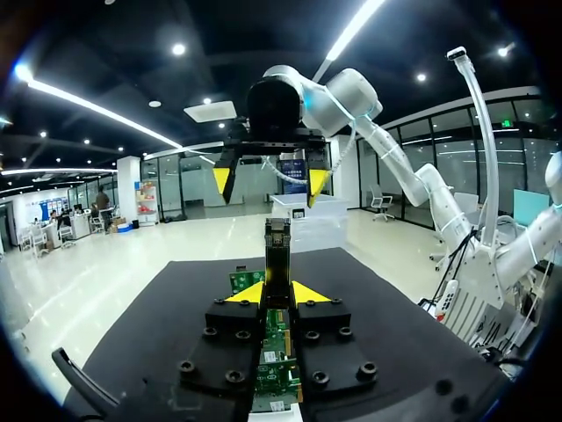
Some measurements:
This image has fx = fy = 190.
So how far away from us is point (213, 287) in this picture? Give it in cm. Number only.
46.0

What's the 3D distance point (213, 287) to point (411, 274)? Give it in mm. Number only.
2161

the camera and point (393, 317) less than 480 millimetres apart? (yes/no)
yes

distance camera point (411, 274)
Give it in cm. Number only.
170.1

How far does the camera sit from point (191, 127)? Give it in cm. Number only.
386.4

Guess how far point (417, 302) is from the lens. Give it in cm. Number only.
121.6

